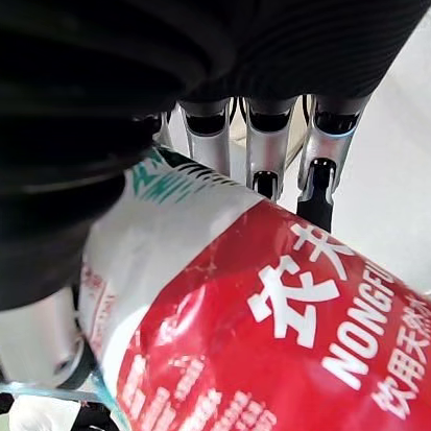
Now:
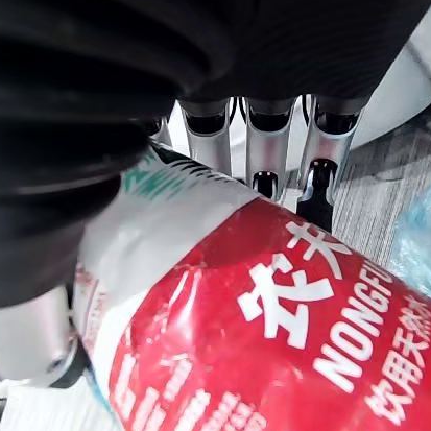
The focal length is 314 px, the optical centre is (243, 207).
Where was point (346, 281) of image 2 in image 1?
on the gripper
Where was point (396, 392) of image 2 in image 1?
moved
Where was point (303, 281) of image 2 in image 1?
moved
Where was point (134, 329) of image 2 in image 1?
moved
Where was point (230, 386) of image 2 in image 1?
moved
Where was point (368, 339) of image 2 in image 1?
moved
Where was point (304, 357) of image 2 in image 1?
moved
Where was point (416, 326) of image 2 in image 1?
on the gripper
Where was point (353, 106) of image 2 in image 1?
on the gripper
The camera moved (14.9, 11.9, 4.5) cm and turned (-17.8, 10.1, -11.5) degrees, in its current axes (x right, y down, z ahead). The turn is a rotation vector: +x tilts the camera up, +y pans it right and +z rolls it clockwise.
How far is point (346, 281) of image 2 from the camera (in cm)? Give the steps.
Match in image 1: it moves with the camera, so can't triangulate
Estimated depth: about 7.6 cm
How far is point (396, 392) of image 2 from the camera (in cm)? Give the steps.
Match in image 1: it moved, so can't triangulate
Estimated depth: about 6.3 cm
